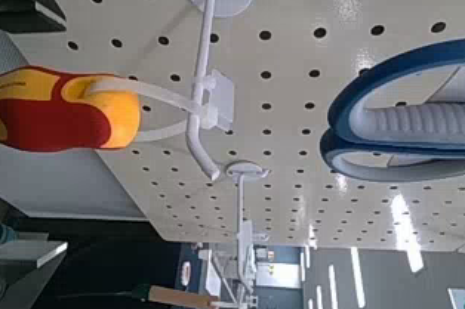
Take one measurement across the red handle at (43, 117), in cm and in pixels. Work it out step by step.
Real size ≈ 2.9 cm
Edges: (43, 68), (43, 151)
Size in pixels = 151 - 68 = 83 px
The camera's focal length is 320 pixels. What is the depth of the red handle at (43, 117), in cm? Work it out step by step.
Depth = focal length * real size / size in pixels = 320 * 2.9 / 83 = 11.2 cm
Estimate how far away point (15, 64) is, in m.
0.254
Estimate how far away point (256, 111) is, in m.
0.227
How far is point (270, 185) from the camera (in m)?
0.314
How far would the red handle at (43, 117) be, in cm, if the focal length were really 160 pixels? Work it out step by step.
Depth = focal length * real size / size in pixels = 160 * 2.9 / 83 = 5.6 cm
